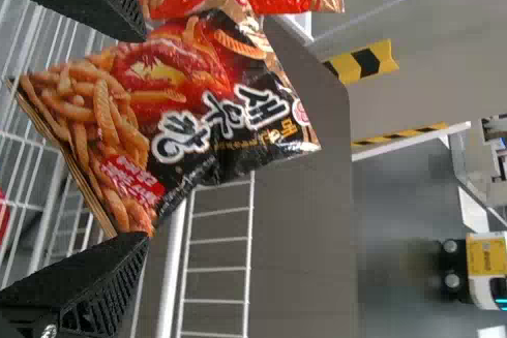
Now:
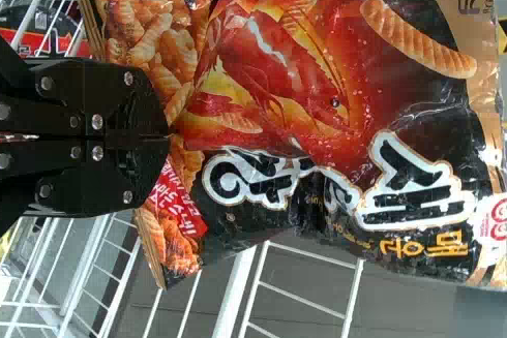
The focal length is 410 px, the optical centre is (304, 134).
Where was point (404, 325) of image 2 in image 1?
[317, 309]
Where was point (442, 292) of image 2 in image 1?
[344, 278]
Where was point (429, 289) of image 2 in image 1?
[333, 277]
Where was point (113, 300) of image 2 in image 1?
hidden
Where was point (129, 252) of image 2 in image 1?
hidden
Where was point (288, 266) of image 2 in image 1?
[209, 270]
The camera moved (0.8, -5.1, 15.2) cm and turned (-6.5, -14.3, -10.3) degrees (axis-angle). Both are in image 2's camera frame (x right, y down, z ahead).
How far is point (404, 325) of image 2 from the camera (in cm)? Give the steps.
Match in image 1: (317, 309)
Lens distortion: small
Corrected for the turn = (317, 309) rotated by (6.5, 14.3, 10.3) degrees = (392, 269)
Parallax in y = 269 - 325 = -56 px
Pixels from centre = 269 - 134 = 135 px
Depth = (focal length * move down - pixels from centre * move ahead) / parallax = (410 * (-5.1) - 135 * 15.2) / (-56) = (-2091 - 2052) / (-56) = -4143 / (-56) = 74.0 cm
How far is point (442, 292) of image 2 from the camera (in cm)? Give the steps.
Match in image 1: (344, 278)
Lens distortion: small
Corrected for the turn = (344, 278) rotated by (6.5, 14.3, 10.3) degrees = (425, 247)
Parallax in y = 247 - 292 = -45 px
Pixels from centre = 247 - 134 = 113 px
Depth = (focal length * move down - pixels from centre * move ahead) / parallax = (410 * (-5.1) - 113 * 15.2) / (-45) = (-2091 - 1717.6) / (-45) = -3808.6 / (-45) = 84.6 cm
